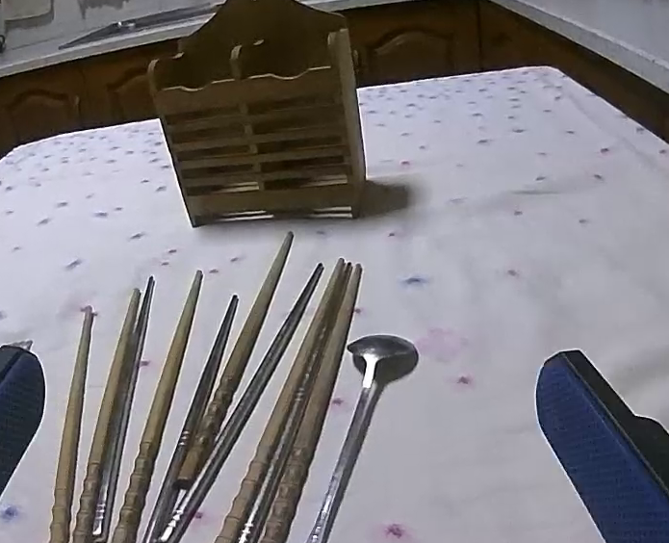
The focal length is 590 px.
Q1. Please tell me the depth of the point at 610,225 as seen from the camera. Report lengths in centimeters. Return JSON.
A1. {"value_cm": 37.4}

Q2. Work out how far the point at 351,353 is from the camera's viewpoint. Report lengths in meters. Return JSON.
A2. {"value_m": 0.314}

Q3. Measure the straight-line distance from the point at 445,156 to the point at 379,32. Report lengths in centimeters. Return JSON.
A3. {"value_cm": 99.8}

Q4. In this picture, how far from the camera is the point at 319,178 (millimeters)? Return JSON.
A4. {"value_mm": 442}

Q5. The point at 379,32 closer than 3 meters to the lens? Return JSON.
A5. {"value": true}

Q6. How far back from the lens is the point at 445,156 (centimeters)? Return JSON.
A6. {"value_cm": 51.8}

